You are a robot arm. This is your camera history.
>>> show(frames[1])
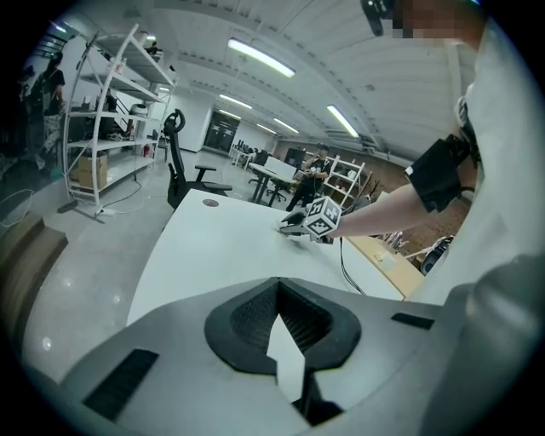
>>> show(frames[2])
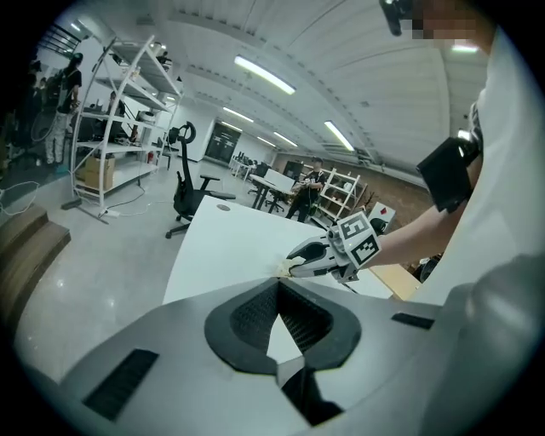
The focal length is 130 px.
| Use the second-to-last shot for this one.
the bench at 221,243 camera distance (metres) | 0.29 |
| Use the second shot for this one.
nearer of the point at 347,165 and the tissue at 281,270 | tissue at 281,270 |
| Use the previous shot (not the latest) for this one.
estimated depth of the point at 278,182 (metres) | 2.66 |
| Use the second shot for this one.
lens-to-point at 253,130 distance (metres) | 5.47 |
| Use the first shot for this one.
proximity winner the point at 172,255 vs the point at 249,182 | point at 172,255 |
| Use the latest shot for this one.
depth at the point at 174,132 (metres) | 4.24 |
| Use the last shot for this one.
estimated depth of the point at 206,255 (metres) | 0.26 |
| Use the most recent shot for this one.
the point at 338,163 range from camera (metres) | 4.57 |
